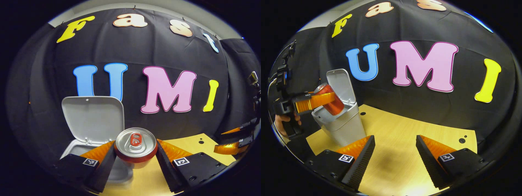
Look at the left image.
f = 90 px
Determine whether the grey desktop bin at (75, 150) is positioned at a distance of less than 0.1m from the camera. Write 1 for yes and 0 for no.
0
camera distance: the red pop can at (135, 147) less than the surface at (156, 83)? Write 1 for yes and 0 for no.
1
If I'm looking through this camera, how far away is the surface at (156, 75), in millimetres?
466mm
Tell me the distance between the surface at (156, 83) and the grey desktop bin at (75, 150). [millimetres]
553mm
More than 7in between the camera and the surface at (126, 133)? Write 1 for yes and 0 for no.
0
